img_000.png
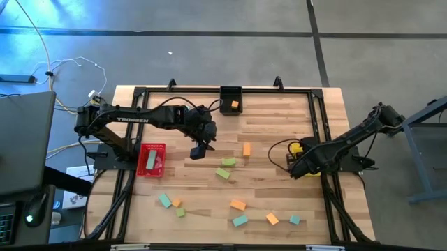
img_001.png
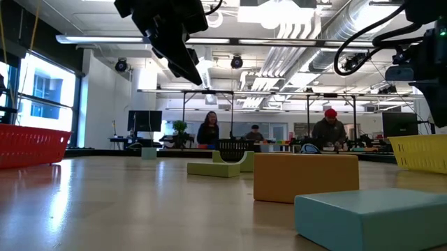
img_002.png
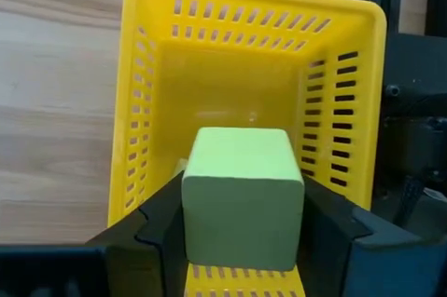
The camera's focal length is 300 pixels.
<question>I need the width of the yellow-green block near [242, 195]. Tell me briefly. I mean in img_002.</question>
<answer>Close to 30 millimetres.</answer>
